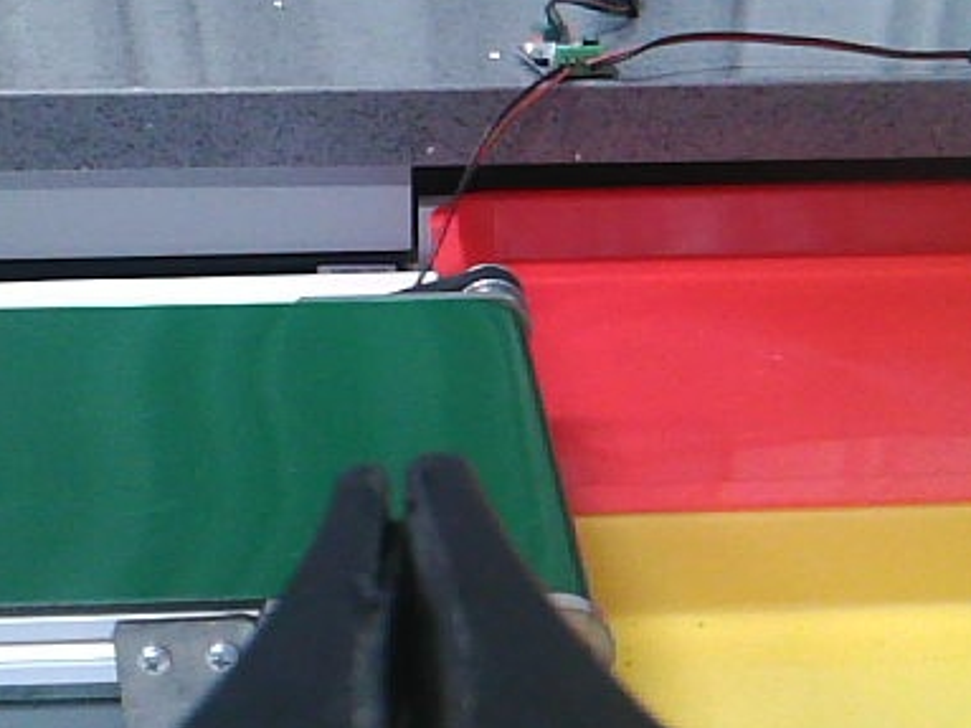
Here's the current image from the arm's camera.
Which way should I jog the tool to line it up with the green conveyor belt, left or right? left
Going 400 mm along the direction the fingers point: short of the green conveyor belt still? no
